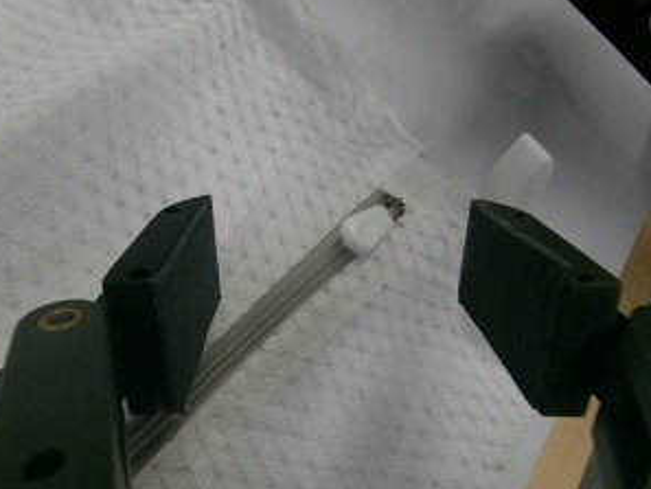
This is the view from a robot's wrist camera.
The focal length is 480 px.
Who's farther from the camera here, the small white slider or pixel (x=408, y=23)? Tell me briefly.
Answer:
Looks like pixel (x=408, y=23).
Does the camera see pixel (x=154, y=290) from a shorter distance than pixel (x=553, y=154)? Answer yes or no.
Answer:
yes
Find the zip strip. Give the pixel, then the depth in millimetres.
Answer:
(x=283, y=297), 137 millimeters
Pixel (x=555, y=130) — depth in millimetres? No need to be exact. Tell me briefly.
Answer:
221 millimeters, roughly.
